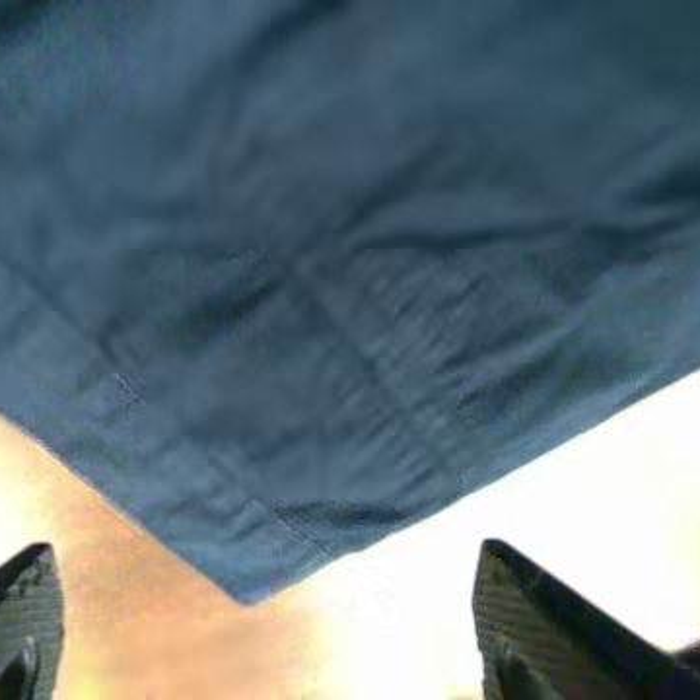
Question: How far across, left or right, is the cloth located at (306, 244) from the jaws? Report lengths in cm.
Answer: Should be 1.0 centimetres right.

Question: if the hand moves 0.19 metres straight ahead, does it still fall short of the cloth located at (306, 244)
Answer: Nope.

